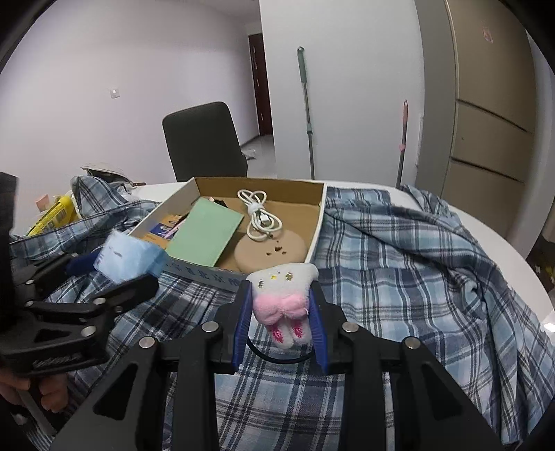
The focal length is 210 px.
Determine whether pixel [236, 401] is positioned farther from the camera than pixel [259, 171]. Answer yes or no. no
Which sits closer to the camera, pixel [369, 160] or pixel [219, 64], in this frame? pixel [369, 160]
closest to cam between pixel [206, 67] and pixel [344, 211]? pixel [344, 211]
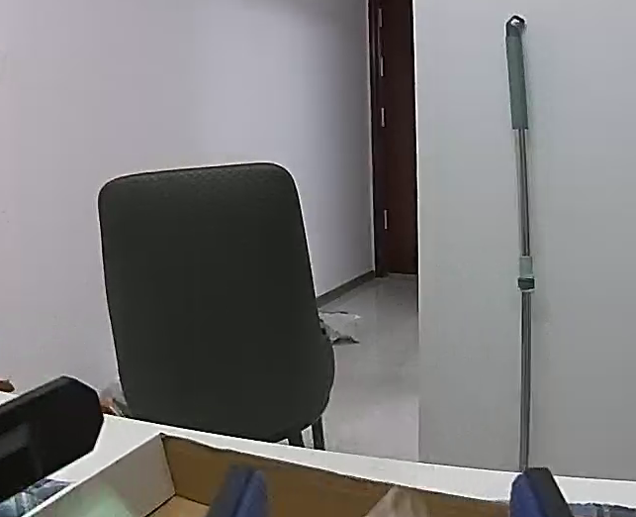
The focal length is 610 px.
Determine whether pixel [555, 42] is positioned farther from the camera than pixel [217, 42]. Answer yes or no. no
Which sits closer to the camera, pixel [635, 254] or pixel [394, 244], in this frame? pixel [635, 254]
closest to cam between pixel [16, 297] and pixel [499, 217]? pixel [499, 217]
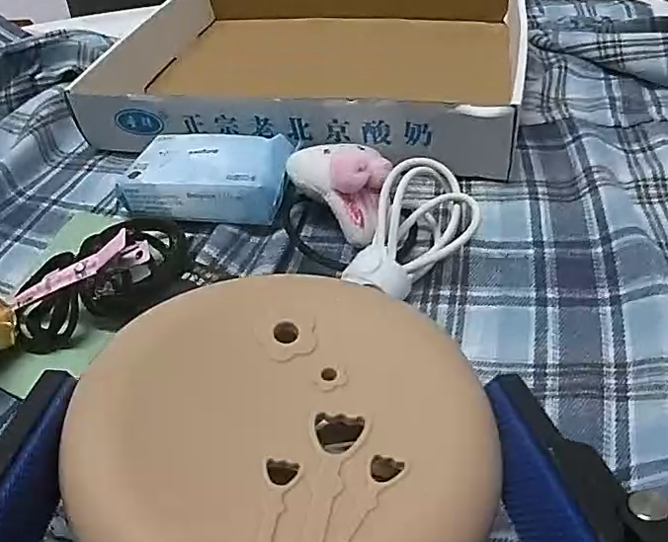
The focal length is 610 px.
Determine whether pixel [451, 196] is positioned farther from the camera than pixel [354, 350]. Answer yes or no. yes
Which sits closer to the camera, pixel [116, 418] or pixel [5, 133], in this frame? pixel [116, 418]
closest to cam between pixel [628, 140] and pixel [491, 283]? pixel [491, 283]
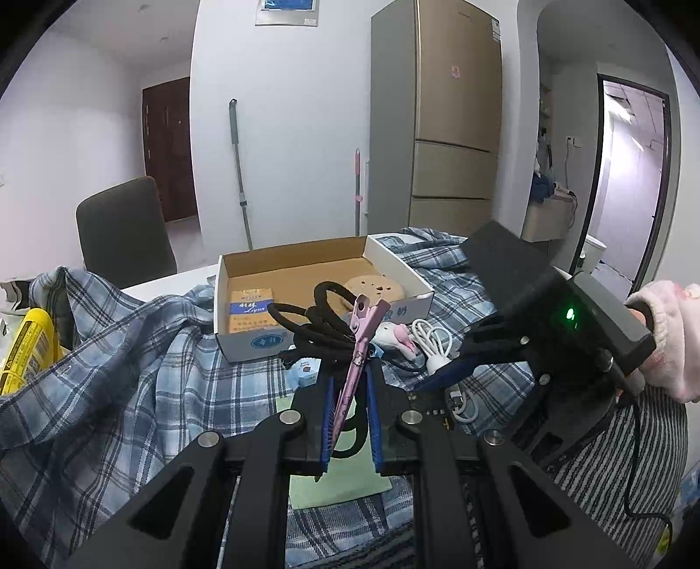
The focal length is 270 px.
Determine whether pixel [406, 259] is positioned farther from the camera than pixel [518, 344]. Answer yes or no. yes
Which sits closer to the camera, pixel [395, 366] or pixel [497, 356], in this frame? pixel [497, 356]
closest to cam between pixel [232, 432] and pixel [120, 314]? pixel [232, 432]
